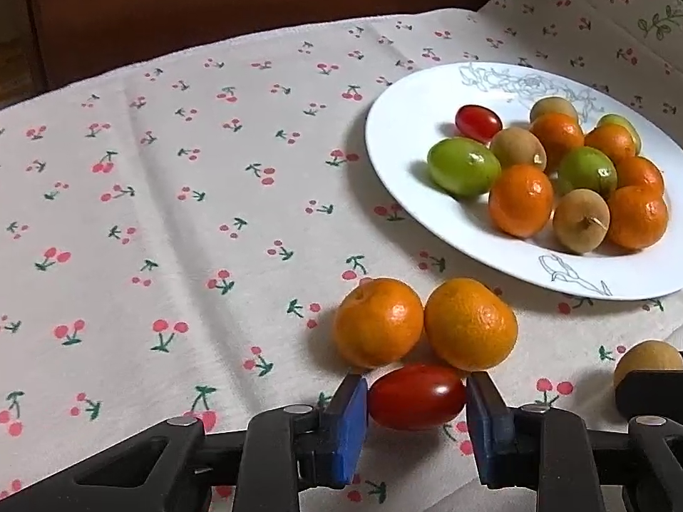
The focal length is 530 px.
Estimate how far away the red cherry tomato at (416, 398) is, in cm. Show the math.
Actual span ≈ 2.0 cm
Endpoints: (416, 364), (416, 431)
Span in pixels = 431 − 364 = 67 px
Depth = focal length × actual span / span in pixels = 530 × 2.0 / 67 = 15.8 cm
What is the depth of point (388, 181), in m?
0.238
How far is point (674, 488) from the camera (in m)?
0.066
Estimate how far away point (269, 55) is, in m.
0.333
